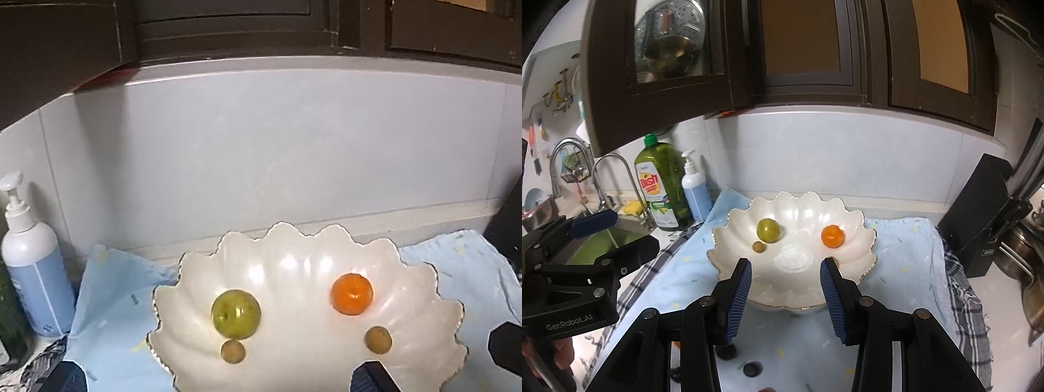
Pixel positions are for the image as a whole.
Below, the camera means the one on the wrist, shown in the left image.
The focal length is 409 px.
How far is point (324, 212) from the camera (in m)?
0.481
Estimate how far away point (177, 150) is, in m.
0.406
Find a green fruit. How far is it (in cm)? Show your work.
Location: (235, 312)
Edge pixels: (230, 290), (242, 338)
Size in the image = √((242 - 230)² + (338 - 290)²) = 49 px
Real size ≈ 4.8 cm
Distance = focal length · real size / size in the image = 409 · 4.8 / 49 = 40.1 cm
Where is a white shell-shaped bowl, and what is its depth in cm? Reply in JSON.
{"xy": [423, 332], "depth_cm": 34.8}
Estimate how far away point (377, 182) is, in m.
0.473
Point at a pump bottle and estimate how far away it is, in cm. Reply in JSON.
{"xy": [37, 265], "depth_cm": 36.2}
